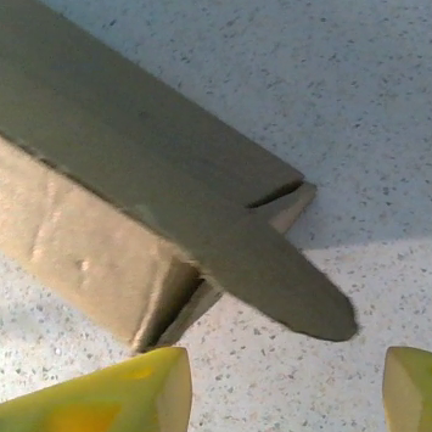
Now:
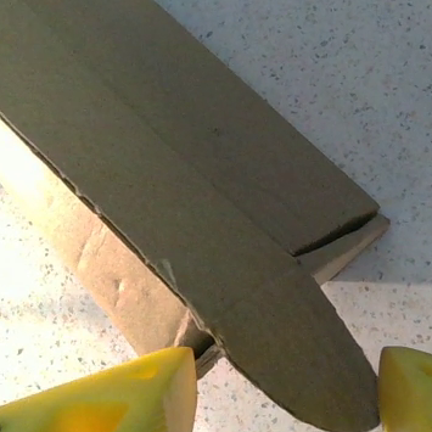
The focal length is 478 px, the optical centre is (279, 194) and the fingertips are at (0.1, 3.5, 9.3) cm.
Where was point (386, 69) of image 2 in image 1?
[292, 43]
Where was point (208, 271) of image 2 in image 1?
[181, 214]
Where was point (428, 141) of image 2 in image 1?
[340, 106]
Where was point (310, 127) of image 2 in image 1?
[228, 105]
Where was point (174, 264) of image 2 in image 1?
[150, 207]
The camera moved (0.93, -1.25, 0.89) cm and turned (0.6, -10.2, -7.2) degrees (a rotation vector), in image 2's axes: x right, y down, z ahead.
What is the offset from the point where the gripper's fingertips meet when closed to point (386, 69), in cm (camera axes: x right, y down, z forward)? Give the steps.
Match in image 1: (292, 43)
Lens distortion: small
With the camera's turn undone = (292, 43) rotated by (-0.6, 10.2, 7.2) degrees = (397, 53)
Shift in y = 53 − 69 = -16 px
Pixels from centre = 53 − 194 = -141 px
Depth = (focal length × move down − pixels from centre × move ahead) ÷ shift = (478 × (-1.25) − (-141) × 0.89) ÷ (-16) = (-597.5 − (-125.49)) ÷ (-16) = -472.01 ÷ (-16) = 29.5 cm
Right of the camera = (x − centre x) × depth ÷ focal length = (386 − 279) × 29.5 ÷ 478 = 6.6 cm
Down from the camera = (y − centre y) × depth ÷ focal length = (69 − 194) × 29.5 ÷ 478 = -7.7 cm
Offset = (right, down, depth) − fingertips = (6.6, -7.7, 29.5) − (0.1, 3.5, 9.3) = (6.5, -11.2, 20.2) cm
Between the fingers? no
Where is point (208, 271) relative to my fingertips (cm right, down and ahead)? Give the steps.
Match in image 1: (181, 214)
Lens distortion: small
With the camera's turn undone = (181, 214) rotated by (-0.6, 10.2, 7.2) degrees = (265, 212)
Shift in y = 212 − 271 = -59 px
Pixels from centre = 212 − 194 = 18 px
Depth = (focal length × move down − pixels from centre × move ahead) ÷ shift = (478 × (-1.25) − 18 × 0.89) ÷ (-59) = (-597.5 − 16.02) ÷ (-59) = -613.52 ÷ (-59) = 10.4 cm
Right of the camera = (x − centre x) × depth ÷ focal length = (208 − 279) × 10.4 ÷ 478 = -1.5 cm
Down from the camera = (y − centre y) × depth ÷ focal length = (271 − 194) × 10.4 ÷ 478 = 1.7 cm
Offset = (right, down, depth) − fingertips = (-1.5, 1.7, 10.4) − (0.1, 3.5, 9.3) = (-1.6, -1.8, 1.1) cm
Between the fingers? no
